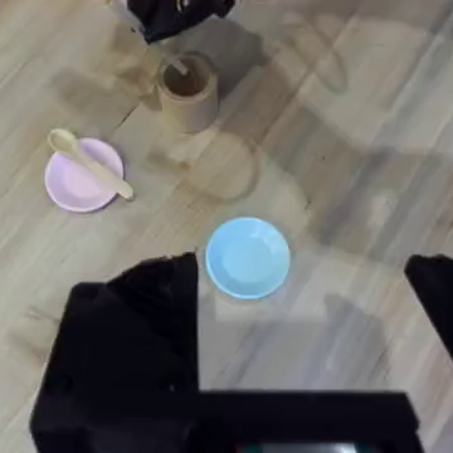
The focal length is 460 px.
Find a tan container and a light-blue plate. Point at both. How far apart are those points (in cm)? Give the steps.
Tan container: at (189, 91), depth ~ 47.2 cm
Light-blue plate: at (248, 256), depth ~ 43.7 cm
Gap across the image ~ 17.7 cm
Depth gap = 47.2 - 43.7 = 3.5 cm
Straight-line distance = sqrt(gap across the image**2 + depth gap**2) = sqrt(17.7**2 + 3.5**2) = 18.0 cm
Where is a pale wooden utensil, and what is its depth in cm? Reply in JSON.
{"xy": [92, 161], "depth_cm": 45.9}
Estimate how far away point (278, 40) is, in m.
0.506
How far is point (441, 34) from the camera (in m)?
0.499
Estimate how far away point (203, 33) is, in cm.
51.4
